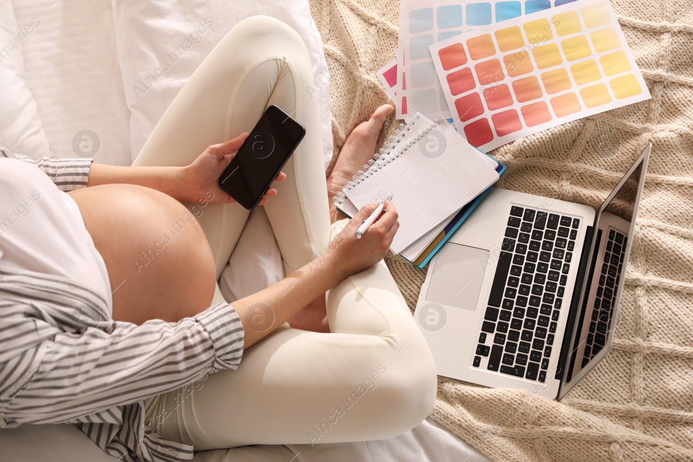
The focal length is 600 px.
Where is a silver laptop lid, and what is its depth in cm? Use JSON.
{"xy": [583, 315], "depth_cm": 70.1}
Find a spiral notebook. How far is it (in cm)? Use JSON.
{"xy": [421, 181], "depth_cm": 81.4}
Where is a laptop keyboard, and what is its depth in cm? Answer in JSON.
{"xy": [526, 293], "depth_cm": 76.4}
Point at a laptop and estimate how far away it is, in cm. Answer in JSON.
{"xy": [531, 288], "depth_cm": 76.4}
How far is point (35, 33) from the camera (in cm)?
80.8
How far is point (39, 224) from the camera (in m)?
0.557
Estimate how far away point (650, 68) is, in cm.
82.3
